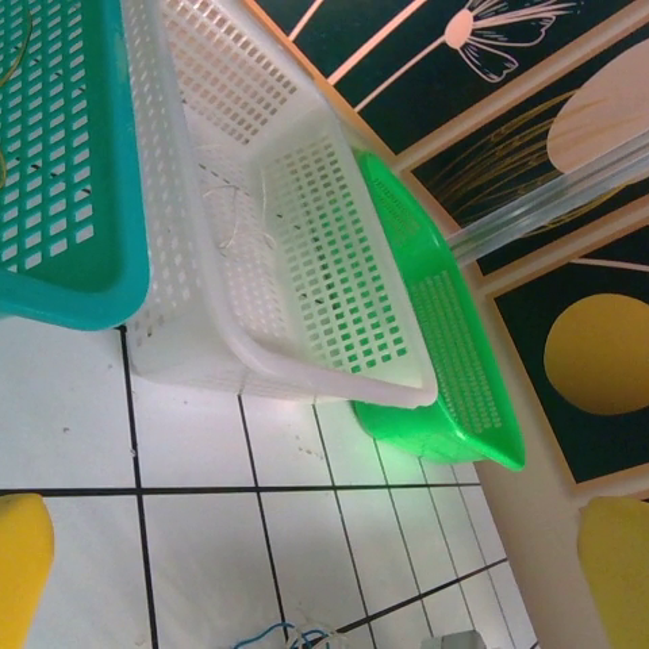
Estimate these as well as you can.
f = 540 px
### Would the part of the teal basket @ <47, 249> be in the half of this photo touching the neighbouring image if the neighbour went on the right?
No.

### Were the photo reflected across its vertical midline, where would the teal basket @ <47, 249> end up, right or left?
Right.

